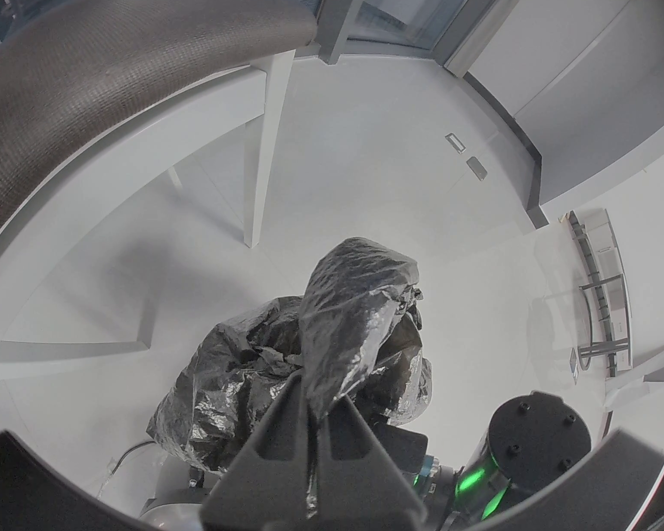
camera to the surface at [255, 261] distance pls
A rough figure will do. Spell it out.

Four hundred eighty millimetres

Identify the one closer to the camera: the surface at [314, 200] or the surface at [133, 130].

The surface at [133, 130]

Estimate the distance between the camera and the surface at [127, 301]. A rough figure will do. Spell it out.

Three hundred fifty millimetres

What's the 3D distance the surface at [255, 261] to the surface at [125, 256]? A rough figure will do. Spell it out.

Three hundred three millimetres

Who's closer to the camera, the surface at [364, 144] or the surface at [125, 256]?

The surface at [125, 256]

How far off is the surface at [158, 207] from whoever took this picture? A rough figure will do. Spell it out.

Four hundred twenty-three millimetres

